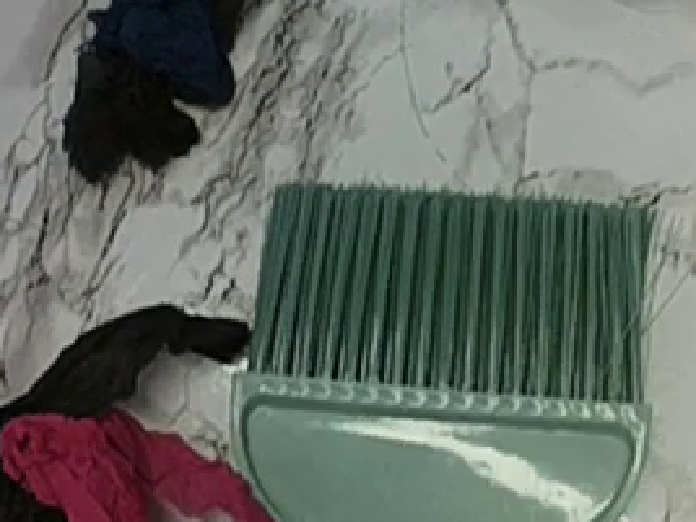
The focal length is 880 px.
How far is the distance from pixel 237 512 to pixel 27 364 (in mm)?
92

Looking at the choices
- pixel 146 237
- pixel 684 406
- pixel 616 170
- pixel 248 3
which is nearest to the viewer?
pixel 684 406

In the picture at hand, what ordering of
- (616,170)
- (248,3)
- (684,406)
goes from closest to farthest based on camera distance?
(684,406) → (616,170) → (248,3)

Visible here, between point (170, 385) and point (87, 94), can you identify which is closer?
point (170, 385)

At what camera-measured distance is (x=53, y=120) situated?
0.312m

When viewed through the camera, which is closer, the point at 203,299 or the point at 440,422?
the point at 440,422

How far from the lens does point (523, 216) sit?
26.4cm

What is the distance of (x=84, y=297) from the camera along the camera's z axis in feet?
0.936

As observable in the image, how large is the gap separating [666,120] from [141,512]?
201 mm

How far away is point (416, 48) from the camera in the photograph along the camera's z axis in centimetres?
29.4

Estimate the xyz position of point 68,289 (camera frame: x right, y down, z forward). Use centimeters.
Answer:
(-9.4, 1.0, 28.7)

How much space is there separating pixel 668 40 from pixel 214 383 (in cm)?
18.8

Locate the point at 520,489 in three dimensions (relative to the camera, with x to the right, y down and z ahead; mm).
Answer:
(47, 65, 239)

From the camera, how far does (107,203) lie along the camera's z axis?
295 mm

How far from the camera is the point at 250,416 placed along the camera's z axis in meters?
0.258

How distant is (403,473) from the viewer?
0.246 metres

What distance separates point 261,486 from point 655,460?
0.114 meters

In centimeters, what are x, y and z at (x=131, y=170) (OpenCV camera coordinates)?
(-7.5, -3.0, 29.8)

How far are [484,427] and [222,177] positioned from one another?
11.8 centimetres

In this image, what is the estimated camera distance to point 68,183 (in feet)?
0.988

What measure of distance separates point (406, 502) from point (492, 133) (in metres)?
0.119

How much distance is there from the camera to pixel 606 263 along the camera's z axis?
25.3 cm

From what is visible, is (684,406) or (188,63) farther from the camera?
(188,63)
